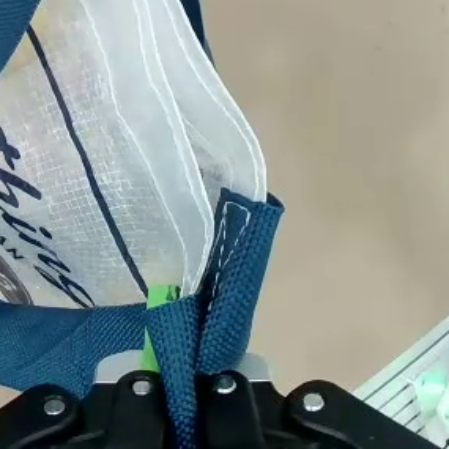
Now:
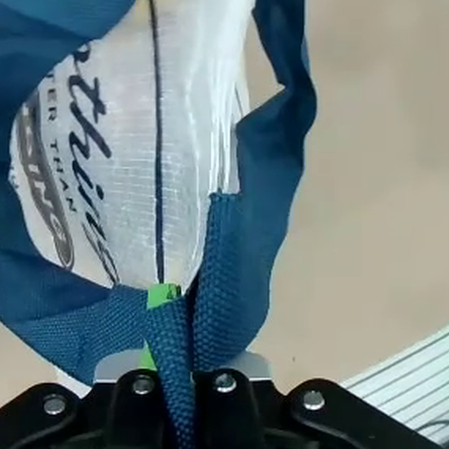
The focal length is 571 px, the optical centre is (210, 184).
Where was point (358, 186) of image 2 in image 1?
hidden
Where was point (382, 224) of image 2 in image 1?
[285, 275]
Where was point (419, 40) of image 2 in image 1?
[300, 77]
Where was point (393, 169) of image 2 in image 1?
[289, 215]
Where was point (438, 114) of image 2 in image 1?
[330, 152]
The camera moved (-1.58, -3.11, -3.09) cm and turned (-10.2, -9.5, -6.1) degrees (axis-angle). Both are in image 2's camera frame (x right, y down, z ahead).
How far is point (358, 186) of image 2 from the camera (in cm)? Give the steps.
Match in image 1: hidden, so can't triangulate
Depth by eye ≈ 45.8 cm
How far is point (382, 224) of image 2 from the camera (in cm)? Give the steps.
Match in image 1: (285, 275)
Lens distortion: too large to triangulate
Depth by eye ≈ 47.3 cm
